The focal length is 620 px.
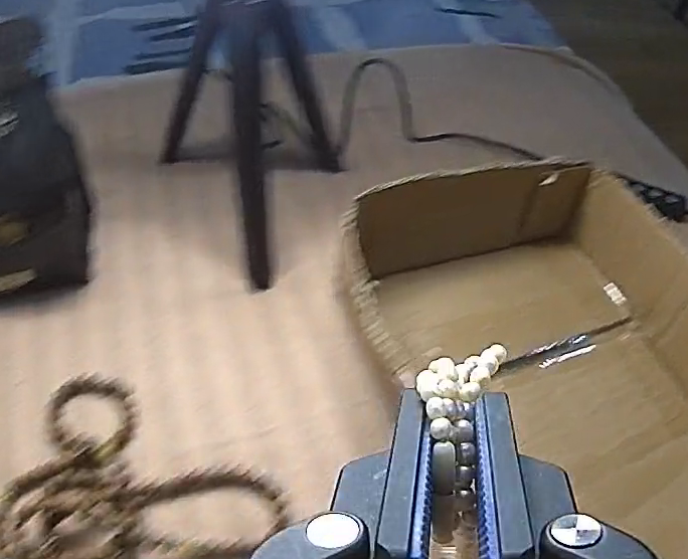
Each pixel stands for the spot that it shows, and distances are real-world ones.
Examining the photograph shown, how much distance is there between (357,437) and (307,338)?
6.3 centimetres

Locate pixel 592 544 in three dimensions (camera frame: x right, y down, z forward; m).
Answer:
(0.032, 0.036, 0.074)

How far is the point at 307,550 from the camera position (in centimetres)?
7.8

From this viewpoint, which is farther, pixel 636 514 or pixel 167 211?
pixel 167 211

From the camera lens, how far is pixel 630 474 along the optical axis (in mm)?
271

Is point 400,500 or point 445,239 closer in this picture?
point 400,500

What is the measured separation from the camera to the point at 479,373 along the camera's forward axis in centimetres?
13.2

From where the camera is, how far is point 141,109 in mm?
452

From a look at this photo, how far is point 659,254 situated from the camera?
315 mm

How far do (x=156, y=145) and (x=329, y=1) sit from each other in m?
0.325

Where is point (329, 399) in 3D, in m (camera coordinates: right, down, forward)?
(-0.008, 0.058, 0.300)

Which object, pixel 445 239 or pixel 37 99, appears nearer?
pixel 37 99

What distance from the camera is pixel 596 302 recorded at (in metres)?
0.345

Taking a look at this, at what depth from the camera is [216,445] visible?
0.913 feet

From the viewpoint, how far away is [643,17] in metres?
1.603

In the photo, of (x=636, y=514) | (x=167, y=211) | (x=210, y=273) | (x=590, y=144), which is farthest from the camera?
(x=590, y=144)

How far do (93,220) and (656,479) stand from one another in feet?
1.153

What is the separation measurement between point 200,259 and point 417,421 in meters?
0.265

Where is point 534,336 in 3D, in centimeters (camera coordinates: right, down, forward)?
(10.3, 3.1, 32.5)

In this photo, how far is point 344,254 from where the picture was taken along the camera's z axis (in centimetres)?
29.6

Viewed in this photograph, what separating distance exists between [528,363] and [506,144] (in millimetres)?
212

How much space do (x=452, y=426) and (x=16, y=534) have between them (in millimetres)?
223

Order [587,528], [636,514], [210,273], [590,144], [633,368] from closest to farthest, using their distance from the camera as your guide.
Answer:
[587,528], [636,514], [633,368], [210,273], [590,144]
